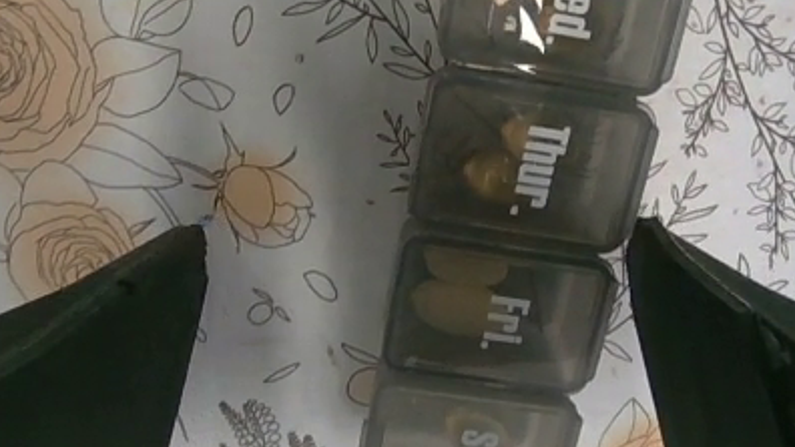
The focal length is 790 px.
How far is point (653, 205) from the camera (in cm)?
16.1
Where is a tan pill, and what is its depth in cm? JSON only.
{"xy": [452, 265], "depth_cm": 13.6}
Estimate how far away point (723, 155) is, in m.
0.160
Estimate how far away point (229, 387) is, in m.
0.166
